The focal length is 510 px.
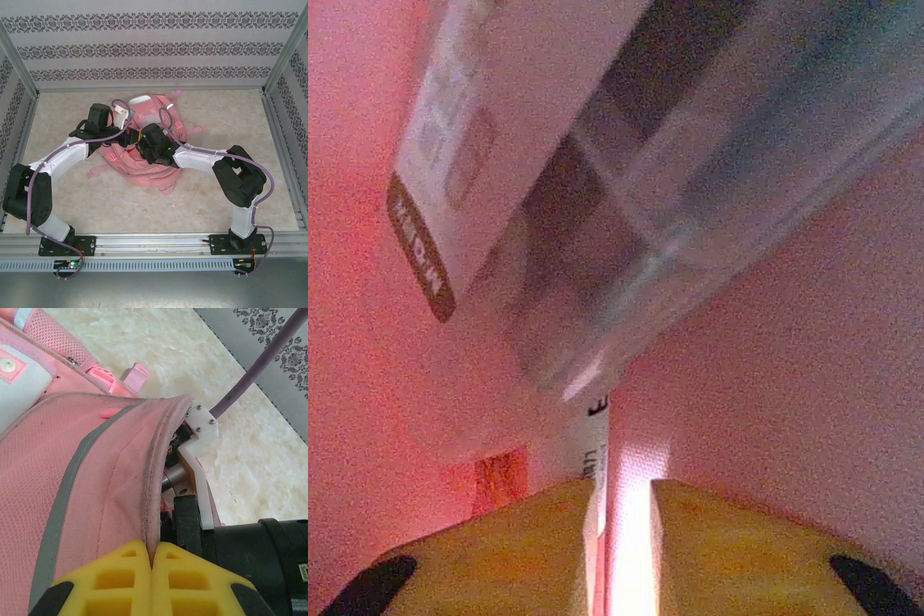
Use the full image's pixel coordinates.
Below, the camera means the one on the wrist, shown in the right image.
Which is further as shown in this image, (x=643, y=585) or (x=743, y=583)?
(x=643, y=585)

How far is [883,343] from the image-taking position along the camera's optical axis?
0.203 ft

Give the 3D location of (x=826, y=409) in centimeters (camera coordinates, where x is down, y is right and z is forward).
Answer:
(1.4, 2.8, 6.7)

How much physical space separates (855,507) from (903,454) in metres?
0.010

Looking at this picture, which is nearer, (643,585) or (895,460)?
(895,460)

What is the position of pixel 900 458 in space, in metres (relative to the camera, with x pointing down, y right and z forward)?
(0.019, 0.035, 0.062)

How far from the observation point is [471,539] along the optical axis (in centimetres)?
6.8

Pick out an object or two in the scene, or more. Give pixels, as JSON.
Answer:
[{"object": "white label", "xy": [512, 109]}]

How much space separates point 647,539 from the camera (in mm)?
92

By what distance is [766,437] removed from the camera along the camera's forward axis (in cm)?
7.3

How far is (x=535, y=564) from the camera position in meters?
0.062

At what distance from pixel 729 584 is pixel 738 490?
0.021 meters

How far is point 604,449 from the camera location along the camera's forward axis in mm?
122

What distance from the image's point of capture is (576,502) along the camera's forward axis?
0.079 metres

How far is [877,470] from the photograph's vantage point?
6.4cm

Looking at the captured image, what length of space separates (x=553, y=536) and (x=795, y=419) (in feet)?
0.122
